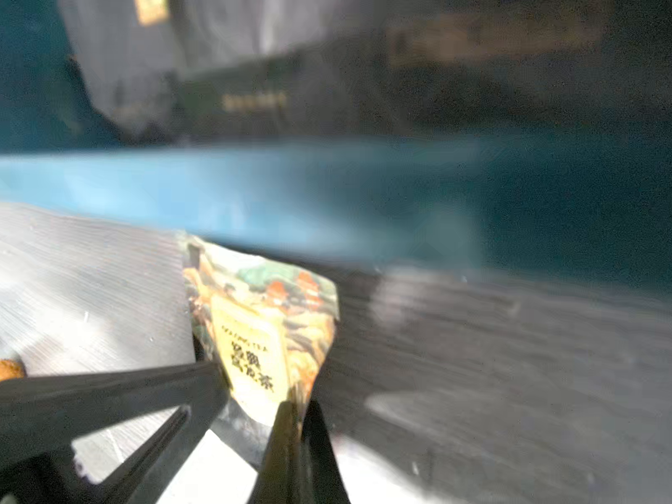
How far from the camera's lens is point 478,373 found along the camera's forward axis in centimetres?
7.7

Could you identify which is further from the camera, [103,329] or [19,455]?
[103,329]

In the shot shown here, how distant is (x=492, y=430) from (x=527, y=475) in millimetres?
12

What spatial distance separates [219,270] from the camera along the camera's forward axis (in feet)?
0.33

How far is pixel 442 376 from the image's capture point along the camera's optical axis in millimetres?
81

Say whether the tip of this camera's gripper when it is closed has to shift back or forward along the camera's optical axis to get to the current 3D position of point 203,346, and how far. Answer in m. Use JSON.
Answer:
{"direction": "forward", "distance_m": 0.020}

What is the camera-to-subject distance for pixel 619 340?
0.07 metres

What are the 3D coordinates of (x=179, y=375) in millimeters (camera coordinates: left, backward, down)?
(57, -96, 42)

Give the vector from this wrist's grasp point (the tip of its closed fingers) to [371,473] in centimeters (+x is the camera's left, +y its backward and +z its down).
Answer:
(-2.1, -0.1, 1.8)

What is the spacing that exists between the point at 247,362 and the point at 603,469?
0.316ft

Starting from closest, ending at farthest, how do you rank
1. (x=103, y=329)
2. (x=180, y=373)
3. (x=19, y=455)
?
(x=19, y=455) → (x=180, y=373) → (x=103, y=329)

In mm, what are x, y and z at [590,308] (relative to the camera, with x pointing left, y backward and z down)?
(-54, -66, 11)

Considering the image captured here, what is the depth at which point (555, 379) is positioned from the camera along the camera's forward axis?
7.1 centimetres

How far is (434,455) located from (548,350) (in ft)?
0.14

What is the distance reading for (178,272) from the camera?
11.7 centimetres

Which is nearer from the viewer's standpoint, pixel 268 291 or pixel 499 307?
pixel 499 307

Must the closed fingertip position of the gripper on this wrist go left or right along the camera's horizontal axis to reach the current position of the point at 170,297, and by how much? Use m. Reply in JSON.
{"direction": "left", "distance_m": 0.067}

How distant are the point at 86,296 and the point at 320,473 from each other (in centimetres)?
17.7

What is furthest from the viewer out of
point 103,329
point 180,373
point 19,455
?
point 103,329

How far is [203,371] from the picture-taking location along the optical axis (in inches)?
3.97

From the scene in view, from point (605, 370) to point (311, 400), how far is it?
0.08 meters

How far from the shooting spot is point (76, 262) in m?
0.16

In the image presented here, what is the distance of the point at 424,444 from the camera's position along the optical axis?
8.6 cm

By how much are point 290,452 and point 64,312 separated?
20.3 cm

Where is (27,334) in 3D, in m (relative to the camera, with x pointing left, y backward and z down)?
(0.267, -0.215, 0.067)

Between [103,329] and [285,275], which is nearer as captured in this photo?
[285,275]

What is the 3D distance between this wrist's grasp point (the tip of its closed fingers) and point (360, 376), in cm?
2.2
